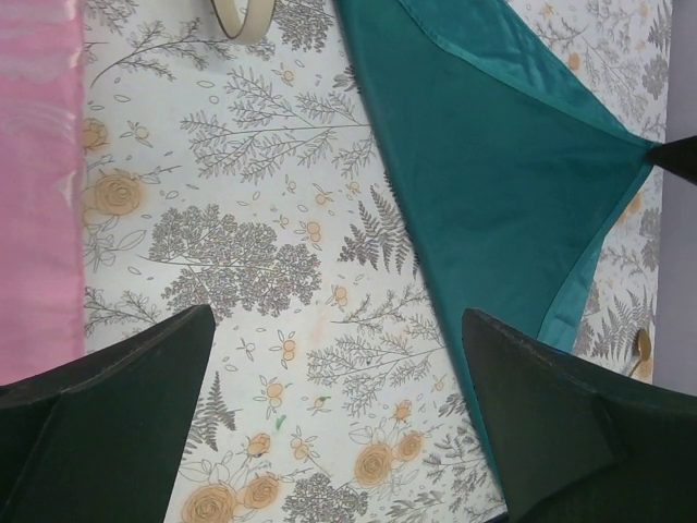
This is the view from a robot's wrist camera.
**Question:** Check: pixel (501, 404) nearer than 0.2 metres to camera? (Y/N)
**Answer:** Y

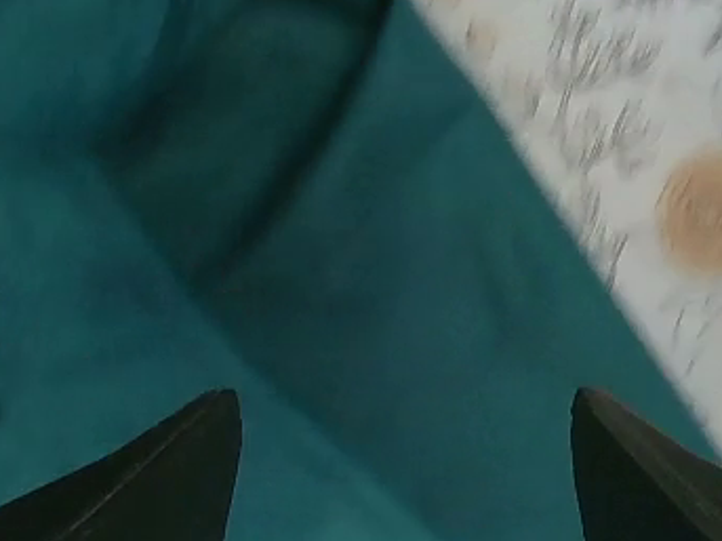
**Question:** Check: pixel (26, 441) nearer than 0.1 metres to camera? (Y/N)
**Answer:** N

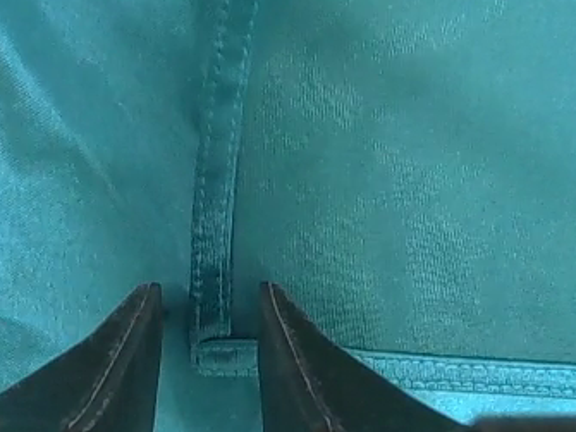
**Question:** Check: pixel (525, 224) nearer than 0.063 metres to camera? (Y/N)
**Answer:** N

